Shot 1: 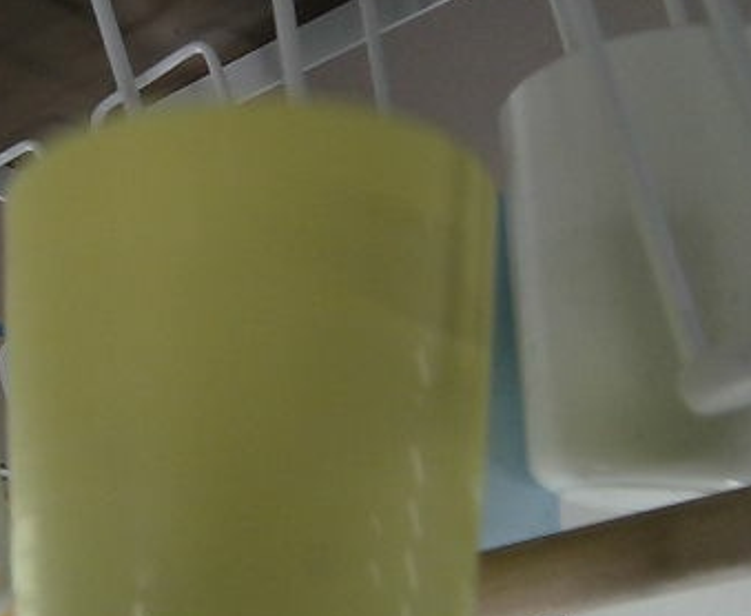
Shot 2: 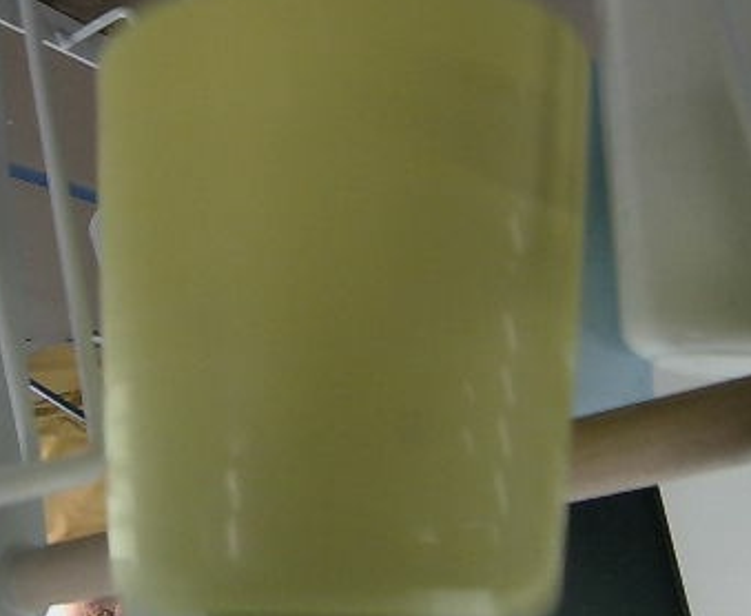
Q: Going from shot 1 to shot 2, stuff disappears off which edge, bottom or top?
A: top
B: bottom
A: A
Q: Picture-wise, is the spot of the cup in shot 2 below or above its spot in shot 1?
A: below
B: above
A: B
